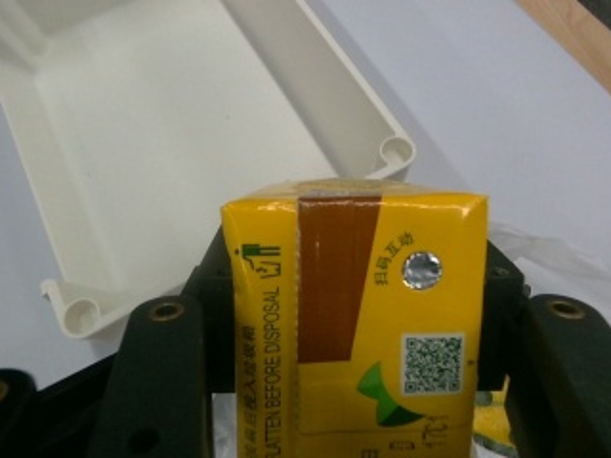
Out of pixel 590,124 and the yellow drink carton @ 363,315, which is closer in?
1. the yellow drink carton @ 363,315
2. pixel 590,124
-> 1
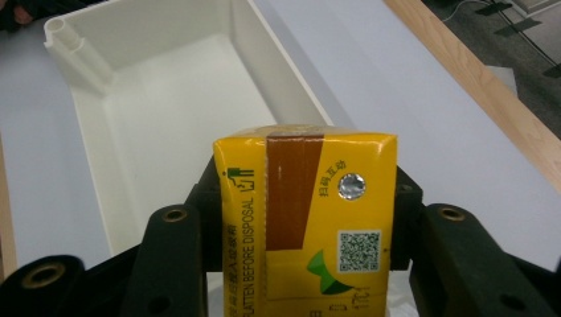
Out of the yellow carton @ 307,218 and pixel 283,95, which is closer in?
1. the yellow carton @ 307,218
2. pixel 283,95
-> 1
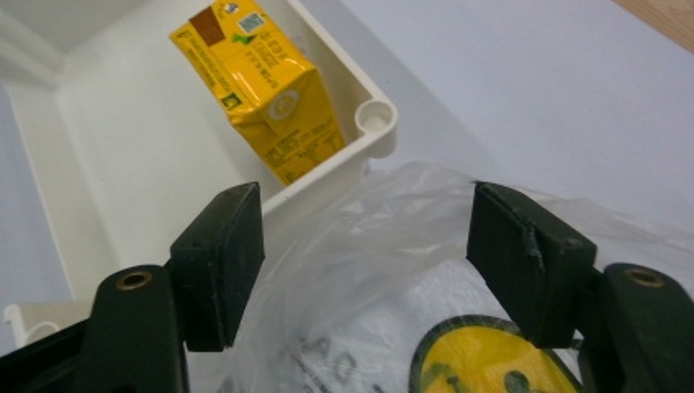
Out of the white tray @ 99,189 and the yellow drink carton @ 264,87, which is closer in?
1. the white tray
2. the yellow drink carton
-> 2
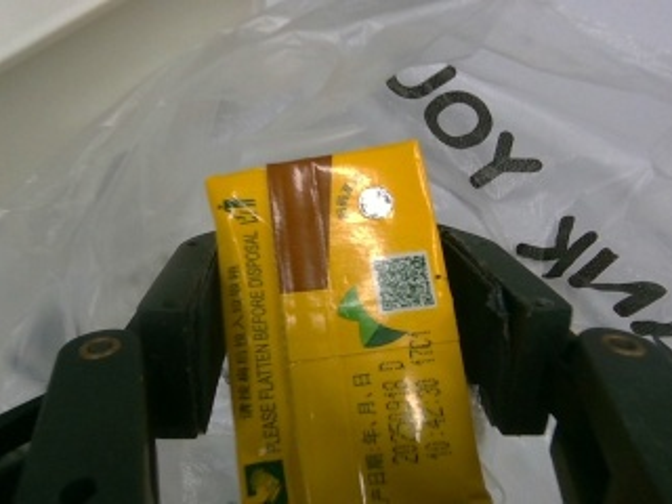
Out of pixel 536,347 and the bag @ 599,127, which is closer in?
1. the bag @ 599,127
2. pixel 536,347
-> 2
